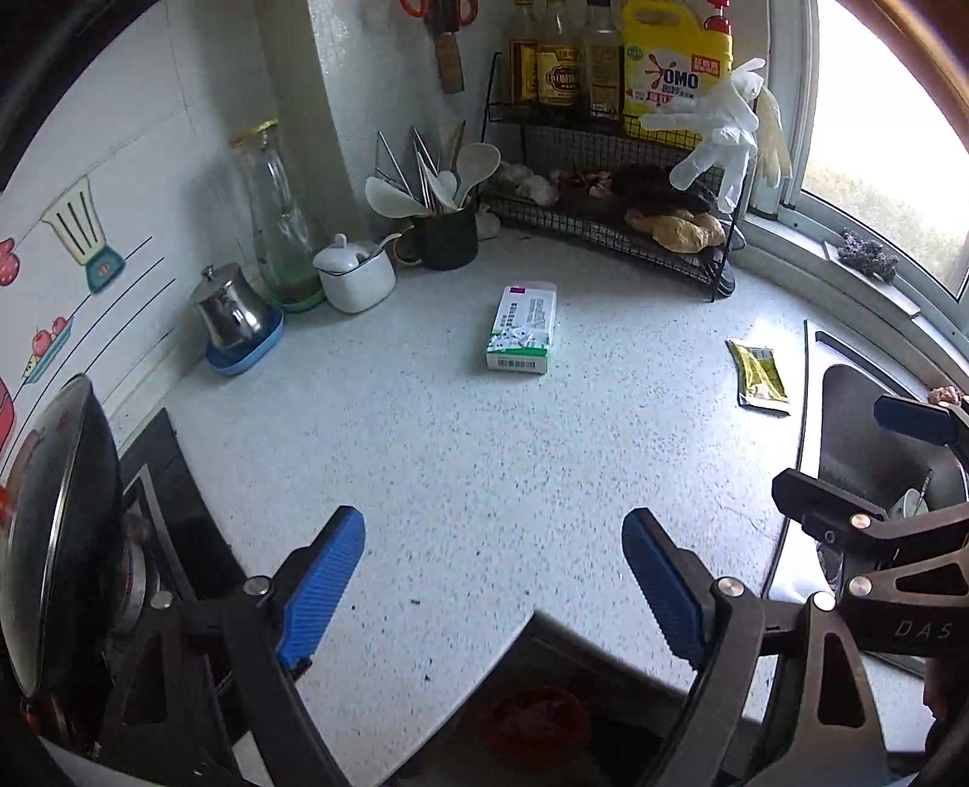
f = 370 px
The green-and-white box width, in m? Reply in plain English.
The green-and-white box is roughly 0.059 m across.

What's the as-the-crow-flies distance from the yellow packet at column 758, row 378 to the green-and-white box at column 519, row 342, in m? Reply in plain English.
A string stretched from the yellow packet at column 758, row 378 to the green-and-white box at column 519, row 342 would measure 0.255 m.

